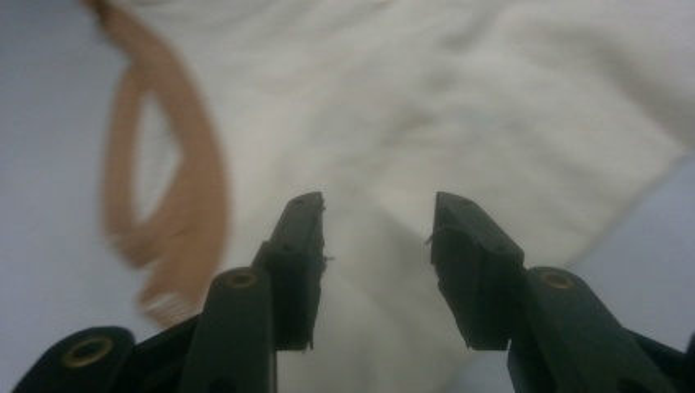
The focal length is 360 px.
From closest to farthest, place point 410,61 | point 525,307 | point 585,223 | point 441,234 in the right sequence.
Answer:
point 525,307, point 441,234, point 585,223, point 410,61

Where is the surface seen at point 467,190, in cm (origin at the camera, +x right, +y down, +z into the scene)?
(4.6, -0.2, 13.6)

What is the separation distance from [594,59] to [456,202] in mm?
117

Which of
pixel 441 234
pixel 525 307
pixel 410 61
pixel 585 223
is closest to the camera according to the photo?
pixel 525 307

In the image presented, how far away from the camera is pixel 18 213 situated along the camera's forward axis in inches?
5.38

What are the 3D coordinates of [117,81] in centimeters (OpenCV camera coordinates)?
(-10.0, -5.0, 15.4)

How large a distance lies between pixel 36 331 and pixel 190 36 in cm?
13.1

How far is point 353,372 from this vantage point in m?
0.118

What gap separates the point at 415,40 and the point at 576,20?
0.242ft

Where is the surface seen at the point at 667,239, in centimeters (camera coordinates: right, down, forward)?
(11.7, 1.6, 12.9)

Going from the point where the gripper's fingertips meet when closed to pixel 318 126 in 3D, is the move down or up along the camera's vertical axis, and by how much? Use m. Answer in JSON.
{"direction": "up", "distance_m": 0.035}

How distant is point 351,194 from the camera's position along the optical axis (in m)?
0.137

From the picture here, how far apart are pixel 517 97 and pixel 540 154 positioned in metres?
0.027

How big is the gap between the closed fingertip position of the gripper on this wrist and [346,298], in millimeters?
33

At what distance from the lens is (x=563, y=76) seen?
15.1cm

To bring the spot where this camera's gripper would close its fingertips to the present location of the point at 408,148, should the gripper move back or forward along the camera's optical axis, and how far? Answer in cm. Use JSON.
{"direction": "forward", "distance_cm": 3.0}

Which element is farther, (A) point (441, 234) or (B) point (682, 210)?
(B) point (682, 210)

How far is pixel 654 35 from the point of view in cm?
15.6

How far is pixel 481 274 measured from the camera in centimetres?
6.9

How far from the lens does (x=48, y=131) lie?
0.147 m

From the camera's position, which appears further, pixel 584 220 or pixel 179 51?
pixel 179 51

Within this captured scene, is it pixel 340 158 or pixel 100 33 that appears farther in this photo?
pixel 100 33

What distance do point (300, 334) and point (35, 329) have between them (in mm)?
116

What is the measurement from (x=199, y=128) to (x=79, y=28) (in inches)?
3.20

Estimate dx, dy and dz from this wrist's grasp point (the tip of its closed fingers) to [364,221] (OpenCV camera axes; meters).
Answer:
(-0.002, 0.003, 0.021)

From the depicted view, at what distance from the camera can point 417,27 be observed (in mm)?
160

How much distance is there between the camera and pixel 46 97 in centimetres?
15.2
